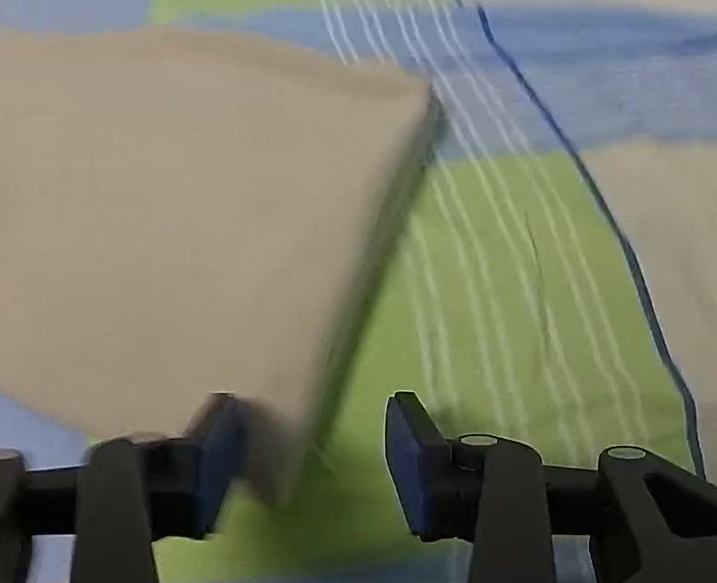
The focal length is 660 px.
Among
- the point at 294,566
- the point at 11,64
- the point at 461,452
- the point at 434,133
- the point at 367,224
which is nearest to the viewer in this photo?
the point at 461,452

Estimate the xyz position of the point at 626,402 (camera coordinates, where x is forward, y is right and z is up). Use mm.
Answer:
(186, 80, -34)

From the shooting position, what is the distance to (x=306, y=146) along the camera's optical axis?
231 millimetres

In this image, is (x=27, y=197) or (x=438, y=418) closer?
(x=438, y=418)

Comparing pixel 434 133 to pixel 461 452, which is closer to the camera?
pixel 461 452

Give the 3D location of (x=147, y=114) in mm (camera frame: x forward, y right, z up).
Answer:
(249, -84, 70)

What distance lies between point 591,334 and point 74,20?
33.2 centimetres

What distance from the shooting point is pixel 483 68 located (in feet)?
0.96

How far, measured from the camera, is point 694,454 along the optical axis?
176mm

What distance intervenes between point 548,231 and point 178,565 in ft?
0.52

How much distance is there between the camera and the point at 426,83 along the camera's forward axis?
250 mm

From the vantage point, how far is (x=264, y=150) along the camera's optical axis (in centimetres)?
23.2

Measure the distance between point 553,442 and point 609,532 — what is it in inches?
4.04

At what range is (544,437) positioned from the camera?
181 millimetres

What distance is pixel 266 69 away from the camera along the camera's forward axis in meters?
0.26

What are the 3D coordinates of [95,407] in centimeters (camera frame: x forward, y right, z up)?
(18.1, -7.5, -3.4)

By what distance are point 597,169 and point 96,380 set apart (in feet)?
0.64

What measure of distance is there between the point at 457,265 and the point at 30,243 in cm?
14.8

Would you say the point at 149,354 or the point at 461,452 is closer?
the point at 461,452

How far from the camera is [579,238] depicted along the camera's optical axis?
0.729 ft

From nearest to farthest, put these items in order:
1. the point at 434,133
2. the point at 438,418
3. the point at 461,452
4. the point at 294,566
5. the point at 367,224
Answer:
the point at 461,452 → the point at 294,566 → the point at 438,418 → the point at 367,224 → the point at 434,133

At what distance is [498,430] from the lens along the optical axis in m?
0.18

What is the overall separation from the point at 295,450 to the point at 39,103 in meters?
0.20
